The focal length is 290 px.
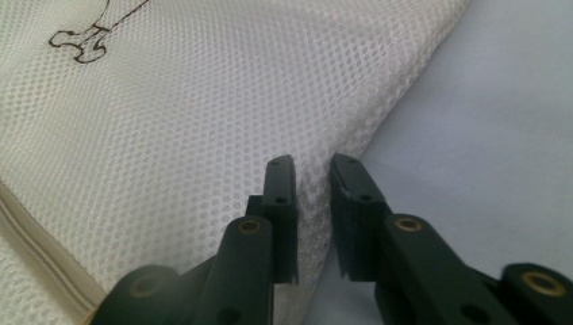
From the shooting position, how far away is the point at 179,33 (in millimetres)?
184

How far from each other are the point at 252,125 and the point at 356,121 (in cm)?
4.8

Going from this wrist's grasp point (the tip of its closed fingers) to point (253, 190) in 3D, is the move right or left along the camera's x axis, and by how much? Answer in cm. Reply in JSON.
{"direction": "left", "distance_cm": 2.1}

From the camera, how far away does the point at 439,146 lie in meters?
0.121

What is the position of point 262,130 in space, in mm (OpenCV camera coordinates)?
(-10, -14, 131)

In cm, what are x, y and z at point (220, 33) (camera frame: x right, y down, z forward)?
(-3.9, -7.8, 17.7)

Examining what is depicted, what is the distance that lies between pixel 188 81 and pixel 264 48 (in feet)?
0.153

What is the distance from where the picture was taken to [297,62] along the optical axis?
156 millimetres

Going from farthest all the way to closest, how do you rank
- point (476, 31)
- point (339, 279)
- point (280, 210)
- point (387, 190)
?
point (476, 31) → point (387, 190) → point (339, 279) → point (280, 210)

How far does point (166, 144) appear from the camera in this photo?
137 millimetres

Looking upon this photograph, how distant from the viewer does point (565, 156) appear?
111 millimetres

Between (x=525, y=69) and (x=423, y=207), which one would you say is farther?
(x=525, y=69)

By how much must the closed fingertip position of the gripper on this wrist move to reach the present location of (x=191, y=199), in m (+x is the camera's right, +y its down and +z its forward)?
(-0.045, 0.008, 0.000)

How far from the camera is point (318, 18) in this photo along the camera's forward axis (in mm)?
165

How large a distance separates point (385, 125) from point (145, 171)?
105 mm

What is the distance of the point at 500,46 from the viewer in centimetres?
14.0

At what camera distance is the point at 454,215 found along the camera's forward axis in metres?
0.107

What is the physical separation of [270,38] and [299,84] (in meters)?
0.042

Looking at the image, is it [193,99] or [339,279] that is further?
[193,99]

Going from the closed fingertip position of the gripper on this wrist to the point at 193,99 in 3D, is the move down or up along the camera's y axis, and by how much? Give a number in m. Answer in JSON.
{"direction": "up", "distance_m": 0.040}

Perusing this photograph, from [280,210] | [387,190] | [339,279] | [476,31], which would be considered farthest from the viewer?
[476,31]

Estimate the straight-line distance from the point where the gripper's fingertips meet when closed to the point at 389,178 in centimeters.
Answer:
3.3

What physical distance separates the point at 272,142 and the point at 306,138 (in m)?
0.015

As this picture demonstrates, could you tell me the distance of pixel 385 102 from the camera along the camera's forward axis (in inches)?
4.76

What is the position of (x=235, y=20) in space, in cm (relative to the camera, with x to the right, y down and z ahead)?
(-3.0, -8.6, 17.8)

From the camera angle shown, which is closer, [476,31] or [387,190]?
[387,190]
